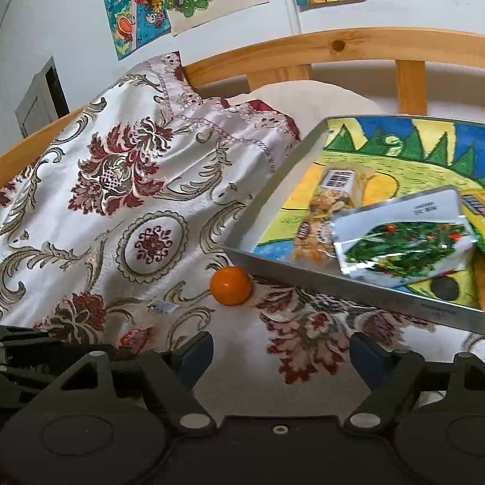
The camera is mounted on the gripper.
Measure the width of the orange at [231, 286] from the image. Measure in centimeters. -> Roughly 4 centimeters.
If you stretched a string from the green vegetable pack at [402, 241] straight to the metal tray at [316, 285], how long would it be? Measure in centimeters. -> Looks like 7 centimeters.
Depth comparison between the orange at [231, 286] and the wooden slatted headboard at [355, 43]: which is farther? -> My answer is the wooden slatted headboard.
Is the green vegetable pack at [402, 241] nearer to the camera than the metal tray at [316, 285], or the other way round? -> The green vegetable pack is the nearer one.
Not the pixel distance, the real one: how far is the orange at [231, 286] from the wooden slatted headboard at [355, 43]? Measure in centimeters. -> Somewhere around 39 centimeters.
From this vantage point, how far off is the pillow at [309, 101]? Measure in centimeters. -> The pillow at [309, 101] sits about 39 centimeters away.
